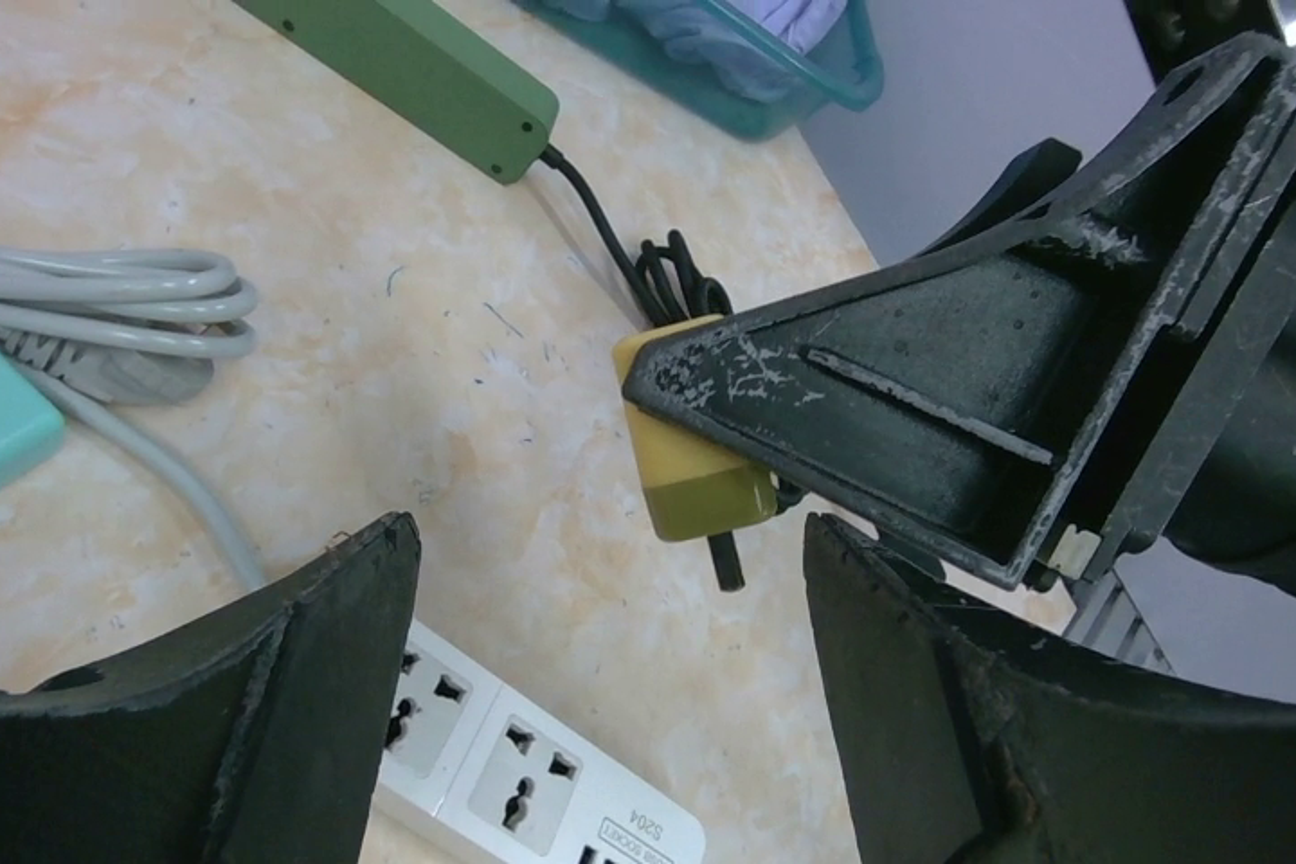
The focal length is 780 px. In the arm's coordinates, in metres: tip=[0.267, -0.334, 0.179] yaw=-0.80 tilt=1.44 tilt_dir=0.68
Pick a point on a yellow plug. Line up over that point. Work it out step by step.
Yellow plug: pixel (710, 494)
Going straight down, the gripper lands at: (349, 694)
Offset right in the picture: about 0.021 m
Offset up in the picture: about 0.012 m
Picture right, in the arm's axes = (cos(yaw), sin(yaw)) = (cos(-0.80), sin(-0.80)) = (0.697, -0.717)
Picture up, in the arm's axes = (-sin(yaw), cos(yaw)) = (0.717, 0.697)
Move = offset right * picture right + offset up * picture up = 0.021 * (0.697, -0.717) + 0.012 * (0.717, 0.697) = (0.023, -0.007) m
New position = tip + move = (0.267, -0.334) + (0.023, -0.007) = (0.290, -0.341) m
Distance to move = sqrt(0.023^2 + (-0.007)^2) = 0.024 m
Lined up before the move (within 0.02 m)? 0.024 >= 0.02, so no
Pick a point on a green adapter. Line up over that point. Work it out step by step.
Green adapter: pixel (396, 45)
Going straight down, the gripper lands at: (349, 694)
Offset right in the picture: about -0.040 m (measured in the arm's xy plane; from this camera angle, the point appears right of the landing spot)
Offset up in the picture: about 0.277 m
Picture right, in the arm's axes = (cos(yaw), sin(yaw)) = (cos(-0.80), sin(-0.80)) = (0.697, -0.717)
Picture up, in the arm's axes = (-sin(yaw), cos(yaw)) = (0.717, 0.697)
Move = offset right * picture right + offset up * picture up = -0.040 * (0.697, -0.717) + 0.277 * (0.717, 0.697) = (0.171, 0.222) m
New position = tip + move = (0.267, -0.334) + (0.171, 0.222) = (0.438, -0.112) m
Distance to move = sqrt(0.171^2 + 0.222^2) = 0.280 m
Lined up before the move (within 0.02 m)? 0.280 >= 0.02, so no
